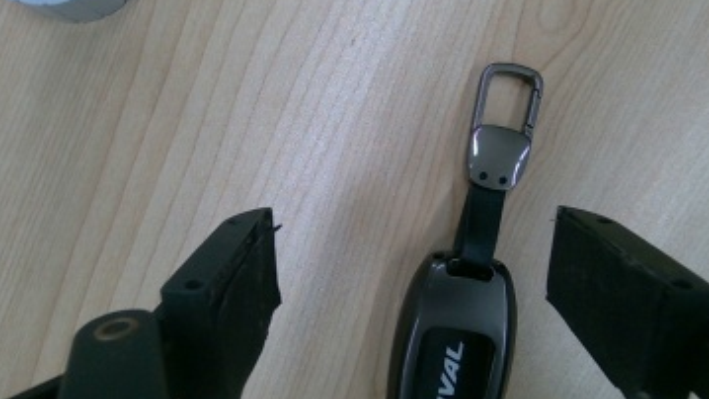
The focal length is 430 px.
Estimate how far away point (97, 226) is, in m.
0.166
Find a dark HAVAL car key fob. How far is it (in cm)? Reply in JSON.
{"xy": [455, 324], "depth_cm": 14.3}
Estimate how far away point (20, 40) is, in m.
0.158
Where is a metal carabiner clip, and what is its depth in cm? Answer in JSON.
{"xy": [498, 145], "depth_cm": 14.3}
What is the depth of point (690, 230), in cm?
15.0
